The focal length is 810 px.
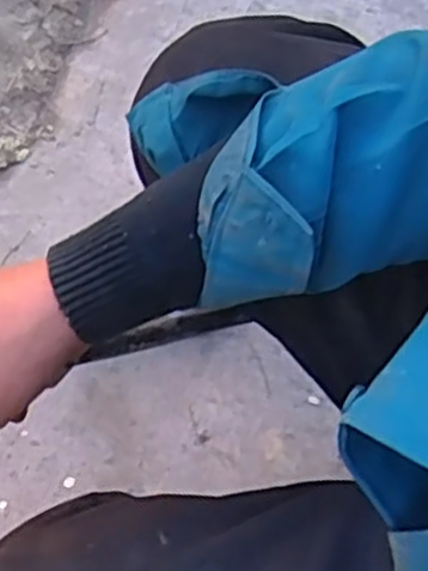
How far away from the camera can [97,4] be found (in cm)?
104.9

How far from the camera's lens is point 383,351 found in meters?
0.505

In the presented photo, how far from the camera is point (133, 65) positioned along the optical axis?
1031 mm

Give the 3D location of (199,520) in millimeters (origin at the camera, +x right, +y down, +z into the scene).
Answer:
(-11, 144, 539)

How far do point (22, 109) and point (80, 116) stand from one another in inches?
3.16

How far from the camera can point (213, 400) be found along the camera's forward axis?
2.972 feet

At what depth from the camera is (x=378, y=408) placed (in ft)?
1.081

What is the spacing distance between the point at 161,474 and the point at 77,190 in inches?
13.55

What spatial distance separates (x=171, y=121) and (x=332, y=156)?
0.112m

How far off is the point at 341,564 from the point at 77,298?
235 millimetres

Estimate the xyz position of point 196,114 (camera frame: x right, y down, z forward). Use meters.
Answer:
(-0.009, -0.095, 0.447)

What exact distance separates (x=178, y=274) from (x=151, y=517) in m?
0.211

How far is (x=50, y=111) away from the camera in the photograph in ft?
3.342

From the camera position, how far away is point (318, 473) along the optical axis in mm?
867

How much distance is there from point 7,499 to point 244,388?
0.910ft

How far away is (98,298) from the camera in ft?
1.296

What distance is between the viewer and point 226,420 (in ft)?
2.946

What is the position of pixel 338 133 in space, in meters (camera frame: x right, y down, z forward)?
(0.058, -0.071, 0.380)
